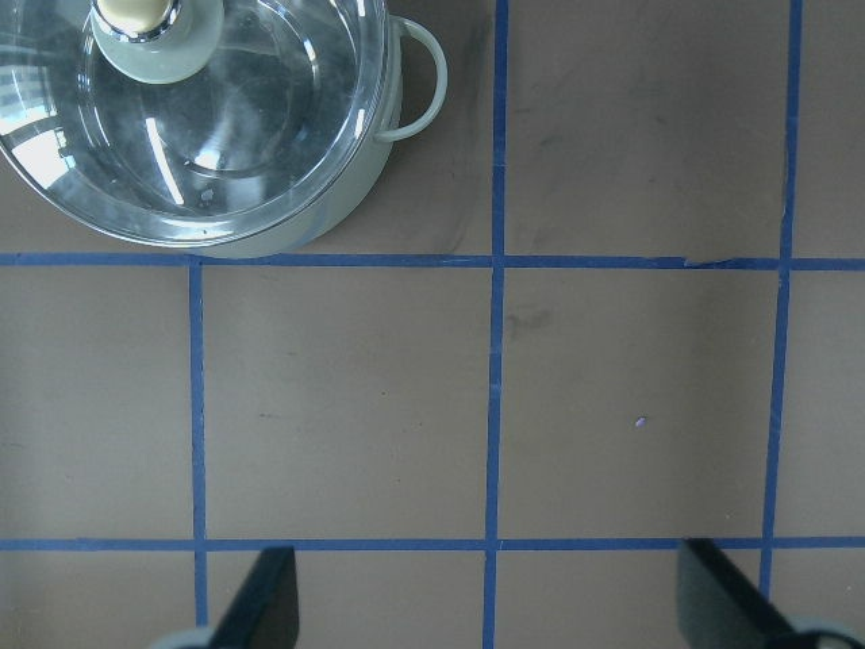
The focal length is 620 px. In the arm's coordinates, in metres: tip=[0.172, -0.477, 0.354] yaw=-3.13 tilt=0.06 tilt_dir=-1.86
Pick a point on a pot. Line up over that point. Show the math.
Pot: at (206, 127)
Spot straight below the gripper: (444, 379)
Error right in the picture ≈ -0.153 m
Error up in the picture ≈ 0.180 m
Picture right, in the arm's axes = (cos(yaw), sin(yaw)) = (cos(-3.13), sin(-3.13)) = (-1.000, -0.012)
Picture up, in the arm's axes = (-sin(yaw), cos(yaw)) = (0.012, -1.000)
Move = error right × picture right + error up × picture up = -0.153 × (-1.000, -0.012) + 0.180 × (0.012, -1.000) = (0.155, -0.178) m
New position = tip + move = (0.172, -0.477) + (0.155, -0.178) = (0.327, -0.655) m
Distance to move = √(0.155² + (-0.178)²) = 0.236 m
Already lined up (within 0.02 m)? 0.236 ≥ 0.02, so no
